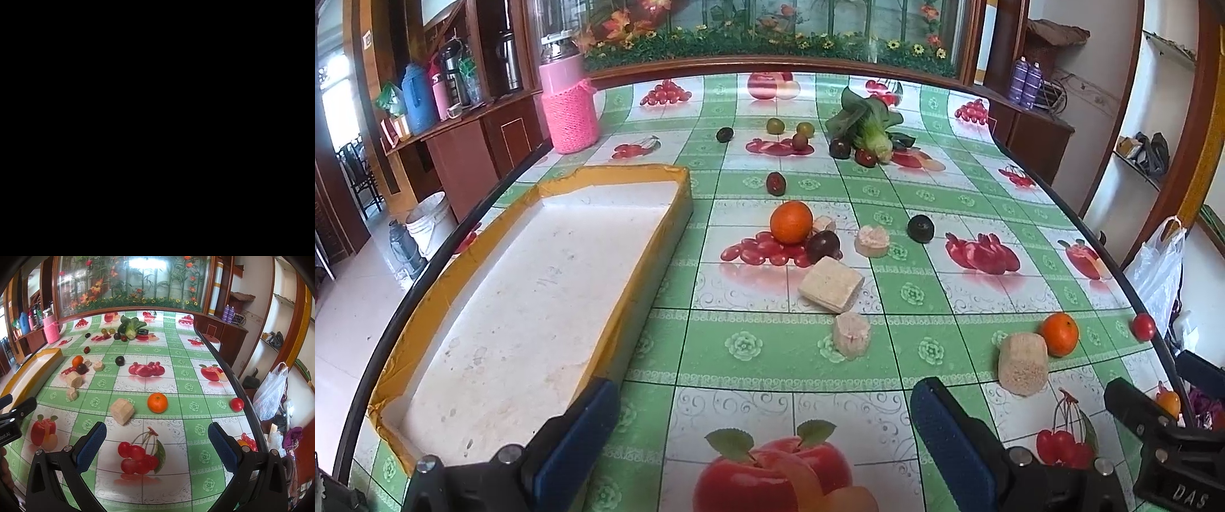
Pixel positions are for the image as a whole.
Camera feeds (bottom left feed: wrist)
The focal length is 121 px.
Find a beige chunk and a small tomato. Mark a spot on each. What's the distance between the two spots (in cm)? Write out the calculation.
Beige chunk: at (122, 411), depth: about 17.1 cm
Small tomato: at (237, 404), depth: about 20.8 cm
Offset across the image: about 21.6 cm
Depth offset = 20.8 - 17.1 = 3.7 cm
Straight-line distance = sqrt(offset across the image^2 + depth offset^2) = sqrt(21.6^2 + 3.7^2) = 21.9 cm
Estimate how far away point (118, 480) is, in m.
0.12
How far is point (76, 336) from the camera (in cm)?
44.0
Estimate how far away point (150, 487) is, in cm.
12.1
